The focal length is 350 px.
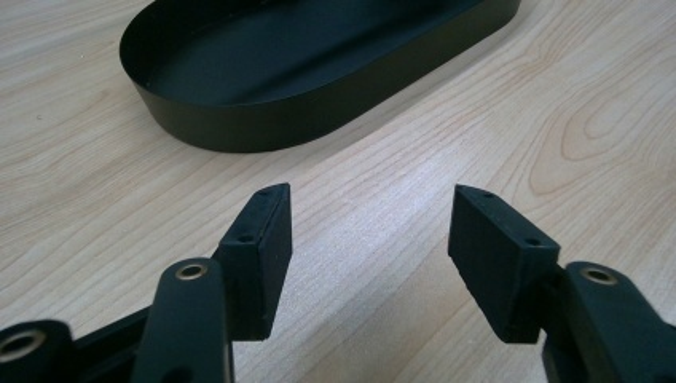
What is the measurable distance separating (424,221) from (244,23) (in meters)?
0.204

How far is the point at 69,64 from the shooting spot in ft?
0.792

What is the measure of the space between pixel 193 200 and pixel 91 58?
0.169 metres

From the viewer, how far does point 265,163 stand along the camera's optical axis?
175 millimetres

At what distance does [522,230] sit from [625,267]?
0.311 ft

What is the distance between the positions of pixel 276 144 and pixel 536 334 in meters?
0.138

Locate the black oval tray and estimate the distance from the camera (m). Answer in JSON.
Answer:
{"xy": [239, 126], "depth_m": 0.166}

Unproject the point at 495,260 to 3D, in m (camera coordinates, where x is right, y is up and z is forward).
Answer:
(0.035, -0.015, 0.077)

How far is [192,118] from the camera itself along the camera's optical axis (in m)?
0.166

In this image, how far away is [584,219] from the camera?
0.146m

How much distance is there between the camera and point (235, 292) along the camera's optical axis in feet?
0.241

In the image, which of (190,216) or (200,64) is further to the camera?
(200,64)

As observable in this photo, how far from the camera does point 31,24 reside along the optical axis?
281 mm

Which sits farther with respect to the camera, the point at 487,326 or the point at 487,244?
the point at 487,326

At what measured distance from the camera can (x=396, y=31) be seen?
9.45 inches

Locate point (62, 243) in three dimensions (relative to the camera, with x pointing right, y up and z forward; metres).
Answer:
(-0.122, -0.023, 0.153)

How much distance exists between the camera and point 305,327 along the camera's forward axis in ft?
0.411

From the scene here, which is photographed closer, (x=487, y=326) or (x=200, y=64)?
(x=487, y=326)
